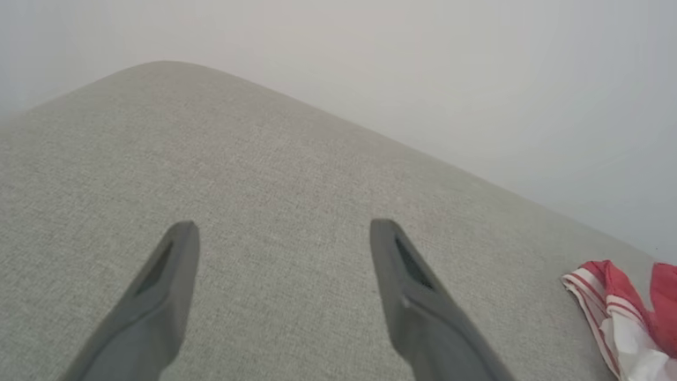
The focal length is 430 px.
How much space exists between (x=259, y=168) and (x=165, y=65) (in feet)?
0.727

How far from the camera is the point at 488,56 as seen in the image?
664 mm

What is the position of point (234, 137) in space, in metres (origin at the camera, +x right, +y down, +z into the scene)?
(-0.095, -0.048, 0.389)

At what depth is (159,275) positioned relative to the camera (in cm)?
8.4

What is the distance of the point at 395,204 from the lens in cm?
38.4

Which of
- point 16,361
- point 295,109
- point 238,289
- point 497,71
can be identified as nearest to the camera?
point 16,361

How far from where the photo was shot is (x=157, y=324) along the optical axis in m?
0.077

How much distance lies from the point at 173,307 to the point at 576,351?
0.315 meters

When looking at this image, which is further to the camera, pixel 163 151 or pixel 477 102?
pixel 477 102

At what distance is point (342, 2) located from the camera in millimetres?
647

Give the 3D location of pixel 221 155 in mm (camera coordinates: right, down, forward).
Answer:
(-99, -29, 358)

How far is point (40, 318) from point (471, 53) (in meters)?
0.637

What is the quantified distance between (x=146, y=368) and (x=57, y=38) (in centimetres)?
88.7

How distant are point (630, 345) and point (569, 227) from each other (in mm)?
161

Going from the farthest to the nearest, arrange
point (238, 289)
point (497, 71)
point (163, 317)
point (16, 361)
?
point (497, 71)
point (238, 289)
point (16, 361)
point (163, 317)

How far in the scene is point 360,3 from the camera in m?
0.645

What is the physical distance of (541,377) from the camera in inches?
11.43

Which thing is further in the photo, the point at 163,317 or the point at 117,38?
the point at 117,38

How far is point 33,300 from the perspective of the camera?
0.207 meters

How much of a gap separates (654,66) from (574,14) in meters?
0.139

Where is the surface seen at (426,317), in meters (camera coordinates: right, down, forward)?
(0.015, 0.022, 0.078)

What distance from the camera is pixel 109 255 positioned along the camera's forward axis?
0.795ft

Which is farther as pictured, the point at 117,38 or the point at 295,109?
the point at 117,38
